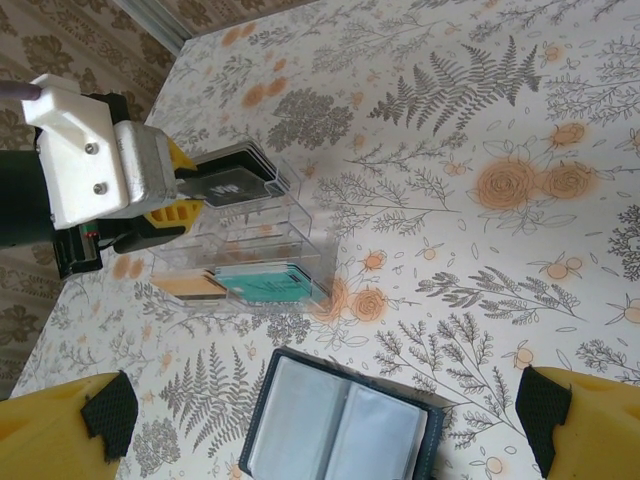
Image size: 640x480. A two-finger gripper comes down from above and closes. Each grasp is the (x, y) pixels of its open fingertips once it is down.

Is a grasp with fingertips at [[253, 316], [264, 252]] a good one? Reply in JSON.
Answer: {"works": true}

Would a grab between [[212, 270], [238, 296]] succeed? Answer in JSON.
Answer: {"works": false, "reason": "slips"}

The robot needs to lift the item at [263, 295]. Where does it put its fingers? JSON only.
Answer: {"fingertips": [[243, 315], [257, 254]]}

